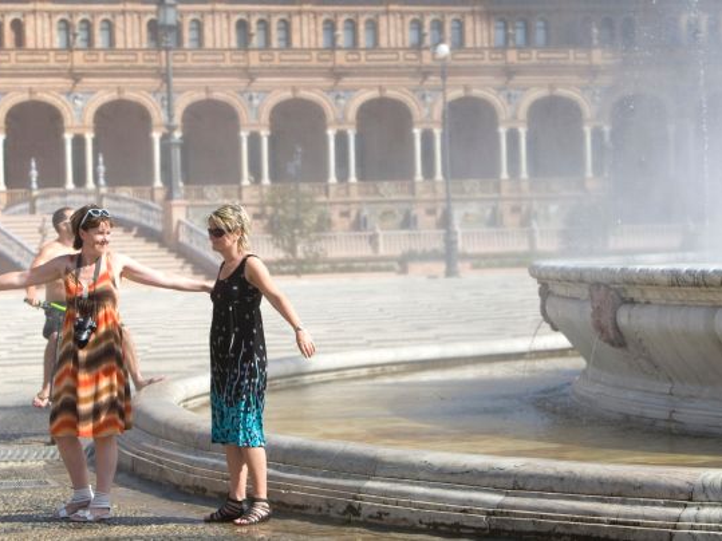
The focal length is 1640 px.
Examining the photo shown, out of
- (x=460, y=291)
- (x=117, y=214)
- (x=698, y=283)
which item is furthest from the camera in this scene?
(x=117, y=214)

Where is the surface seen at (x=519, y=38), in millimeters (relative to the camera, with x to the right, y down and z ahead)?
(6668, -9805, 69143)

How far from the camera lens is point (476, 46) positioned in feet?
218

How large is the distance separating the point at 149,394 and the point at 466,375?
376 centimetres

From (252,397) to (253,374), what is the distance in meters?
0.10

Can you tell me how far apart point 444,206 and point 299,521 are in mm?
54508

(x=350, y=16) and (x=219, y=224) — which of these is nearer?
(x=219, y=224)

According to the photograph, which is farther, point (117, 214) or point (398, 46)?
point (398, 46)

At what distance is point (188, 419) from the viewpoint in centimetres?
862

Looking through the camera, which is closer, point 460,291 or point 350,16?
point 460,291

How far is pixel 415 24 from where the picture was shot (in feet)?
222

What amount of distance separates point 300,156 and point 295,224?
16745 mm

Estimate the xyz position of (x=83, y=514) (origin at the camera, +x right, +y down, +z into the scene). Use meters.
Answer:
(-1.24, 1.09, 7.28)

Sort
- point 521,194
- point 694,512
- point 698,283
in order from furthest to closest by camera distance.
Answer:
point 521,194 → point 698,283 → point 694,512

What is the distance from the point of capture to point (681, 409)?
888 cm

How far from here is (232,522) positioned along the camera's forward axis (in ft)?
23.6

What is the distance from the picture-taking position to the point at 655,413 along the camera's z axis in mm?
9097

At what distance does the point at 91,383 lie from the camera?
7252 mm

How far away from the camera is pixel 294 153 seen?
65536 millimetres

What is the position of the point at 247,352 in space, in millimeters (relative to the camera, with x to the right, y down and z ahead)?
(-496, 359, 7124)

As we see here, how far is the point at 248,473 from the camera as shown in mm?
7327

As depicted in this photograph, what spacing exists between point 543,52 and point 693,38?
6.18 metres

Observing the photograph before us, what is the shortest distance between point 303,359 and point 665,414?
15.0 ft
